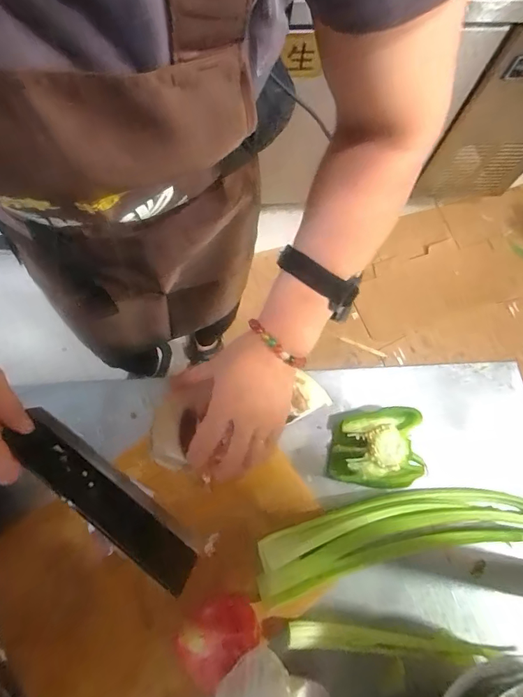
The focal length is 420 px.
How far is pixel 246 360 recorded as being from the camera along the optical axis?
0.384m

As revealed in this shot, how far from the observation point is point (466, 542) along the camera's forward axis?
477 mm

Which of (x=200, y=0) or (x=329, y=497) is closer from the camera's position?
(x=200, y=0)

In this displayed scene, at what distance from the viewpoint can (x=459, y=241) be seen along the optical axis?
1.508m

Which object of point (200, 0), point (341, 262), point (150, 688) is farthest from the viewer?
point (150, 688)

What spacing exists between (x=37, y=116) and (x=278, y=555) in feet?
1.357

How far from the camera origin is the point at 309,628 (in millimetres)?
428

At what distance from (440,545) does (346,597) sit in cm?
11.4

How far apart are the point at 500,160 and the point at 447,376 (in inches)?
46.29

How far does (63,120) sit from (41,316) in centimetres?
150.3

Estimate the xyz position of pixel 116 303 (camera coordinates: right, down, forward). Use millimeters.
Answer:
(-225, -70, 632)

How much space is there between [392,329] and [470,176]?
24.28 inches

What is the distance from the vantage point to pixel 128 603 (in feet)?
1.400

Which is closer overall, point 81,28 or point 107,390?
point 81,28

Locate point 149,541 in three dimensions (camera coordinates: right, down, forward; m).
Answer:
(-0.090, 0.153, 0.342)

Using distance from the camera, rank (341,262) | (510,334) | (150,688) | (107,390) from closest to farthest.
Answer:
(341,262) → (150,688) → (107,390) → (510,334)

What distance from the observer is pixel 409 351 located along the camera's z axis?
1395 millimetres

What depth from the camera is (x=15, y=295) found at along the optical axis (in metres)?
1.491

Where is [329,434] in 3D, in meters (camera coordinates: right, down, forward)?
(0.080, 0.100, 0.509)

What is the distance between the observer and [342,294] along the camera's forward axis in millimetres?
360

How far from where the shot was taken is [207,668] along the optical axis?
387 mm

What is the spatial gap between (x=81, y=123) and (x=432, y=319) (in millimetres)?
1396
